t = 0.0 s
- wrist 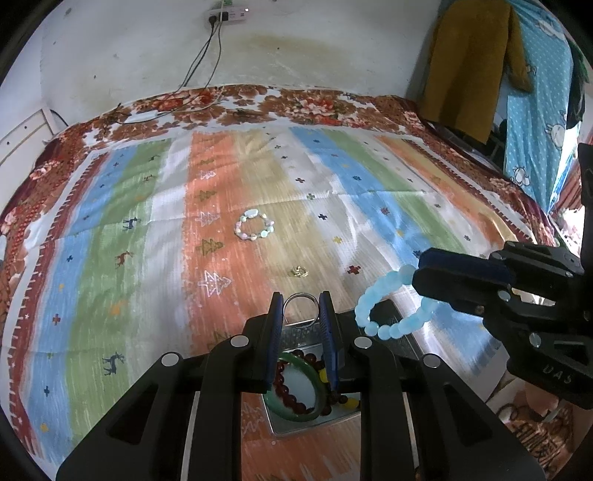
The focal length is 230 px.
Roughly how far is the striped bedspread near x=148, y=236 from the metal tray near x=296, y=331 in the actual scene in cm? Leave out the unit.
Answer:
27.5
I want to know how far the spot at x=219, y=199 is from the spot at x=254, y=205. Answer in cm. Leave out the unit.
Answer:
6.8
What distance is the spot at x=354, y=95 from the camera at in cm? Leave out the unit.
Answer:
99.0
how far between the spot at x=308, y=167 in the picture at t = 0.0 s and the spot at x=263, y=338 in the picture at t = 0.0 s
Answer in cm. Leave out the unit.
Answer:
47.5
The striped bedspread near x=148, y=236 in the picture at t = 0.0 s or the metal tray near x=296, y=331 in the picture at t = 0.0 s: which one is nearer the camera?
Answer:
metal tray
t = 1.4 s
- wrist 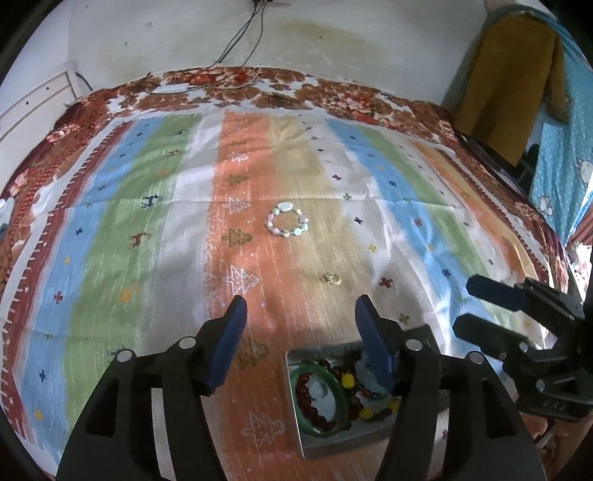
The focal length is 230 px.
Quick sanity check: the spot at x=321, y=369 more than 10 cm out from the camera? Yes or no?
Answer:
yes
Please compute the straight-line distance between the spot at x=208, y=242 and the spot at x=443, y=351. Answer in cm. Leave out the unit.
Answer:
34.1
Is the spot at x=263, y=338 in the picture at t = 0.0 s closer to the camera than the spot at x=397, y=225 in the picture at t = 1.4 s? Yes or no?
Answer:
yes
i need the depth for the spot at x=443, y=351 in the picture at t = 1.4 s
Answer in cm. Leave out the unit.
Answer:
23.1
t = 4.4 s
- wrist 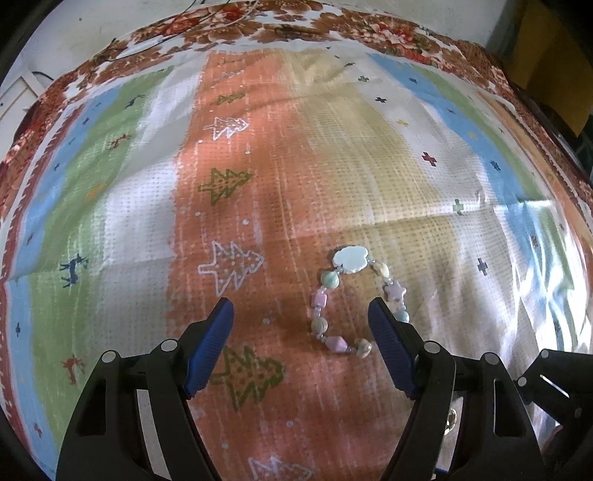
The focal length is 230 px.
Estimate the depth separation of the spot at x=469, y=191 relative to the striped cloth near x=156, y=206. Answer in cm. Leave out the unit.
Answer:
3.0
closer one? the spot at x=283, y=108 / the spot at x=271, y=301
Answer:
spot at x=271, y=301
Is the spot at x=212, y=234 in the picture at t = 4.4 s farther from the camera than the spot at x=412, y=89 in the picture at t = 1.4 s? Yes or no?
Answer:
no
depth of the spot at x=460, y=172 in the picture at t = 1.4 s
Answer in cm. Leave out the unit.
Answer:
70.4
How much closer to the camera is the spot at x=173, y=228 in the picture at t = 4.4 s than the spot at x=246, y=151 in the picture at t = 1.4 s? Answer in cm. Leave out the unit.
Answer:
29.6
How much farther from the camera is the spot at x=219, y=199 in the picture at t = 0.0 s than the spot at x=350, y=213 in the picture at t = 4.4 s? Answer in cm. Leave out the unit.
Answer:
23.4
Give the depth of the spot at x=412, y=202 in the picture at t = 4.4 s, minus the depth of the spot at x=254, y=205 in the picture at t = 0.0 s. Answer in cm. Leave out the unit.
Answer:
-22.5
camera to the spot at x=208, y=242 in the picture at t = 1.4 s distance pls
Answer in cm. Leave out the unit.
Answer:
27.7
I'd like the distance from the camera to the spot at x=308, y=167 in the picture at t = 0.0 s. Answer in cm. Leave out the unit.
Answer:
50.5
